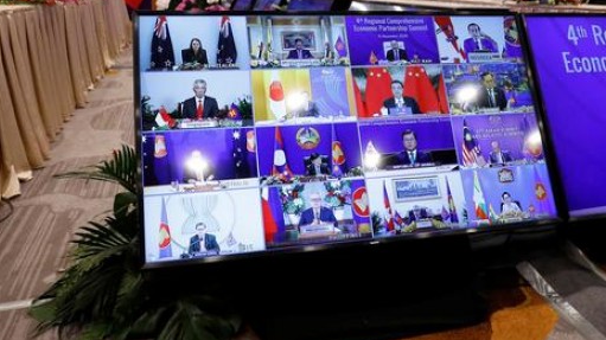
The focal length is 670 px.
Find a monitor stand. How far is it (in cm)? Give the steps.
Pixel: (359, 294)
Endpoints: (246, 308), (478, 282)
Size in pixels = √((478 − 246)² + (308 − 282)²) = 233 px
True size ≈ 78.9 cm
Distance from the camera = focal length × true size / size in pixels = 670 × 78.9 / 233 = 226.9 cm
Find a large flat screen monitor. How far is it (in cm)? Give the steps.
Pixel: (332, 133)
Endpoints: (140, 136), (538, 129)
Size in pixels = √((538 − 140)² + (136 − 129)²) = 398 px
True size ≈ 131.9 cm
Distance from the camera = focal length × true size / size in pixels = 670 × 131.9 / 398 = 222.0 cm
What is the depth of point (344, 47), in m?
2.33
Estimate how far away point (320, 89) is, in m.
2.26
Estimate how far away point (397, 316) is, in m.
2.26
